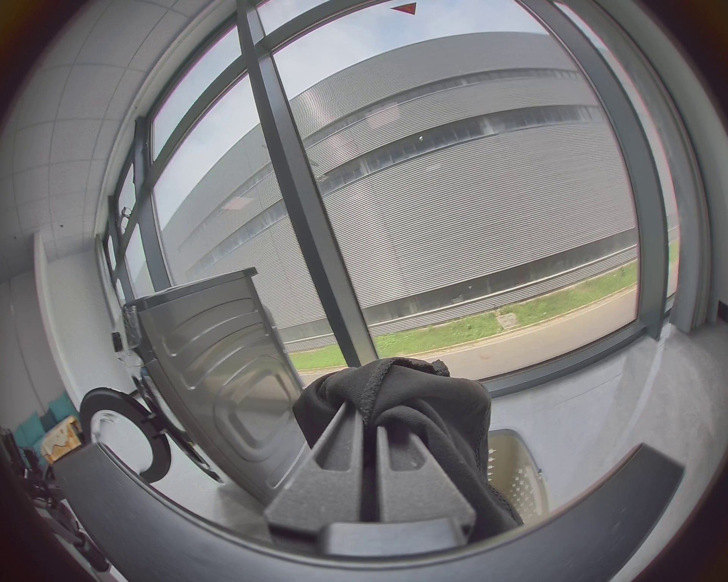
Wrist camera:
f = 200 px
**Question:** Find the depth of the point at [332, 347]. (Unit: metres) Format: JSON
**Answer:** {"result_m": 0.902}

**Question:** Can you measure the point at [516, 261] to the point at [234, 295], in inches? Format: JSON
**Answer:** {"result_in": 36.8}

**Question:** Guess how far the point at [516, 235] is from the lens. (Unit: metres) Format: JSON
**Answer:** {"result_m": 0.575}

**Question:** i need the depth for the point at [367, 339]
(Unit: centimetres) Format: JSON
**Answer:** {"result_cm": 81.5}

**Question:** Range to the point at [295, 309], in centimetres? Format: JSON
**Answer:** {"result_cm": 87.9}

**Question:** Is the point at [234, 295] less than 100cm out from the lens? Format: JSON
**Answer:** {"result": true}

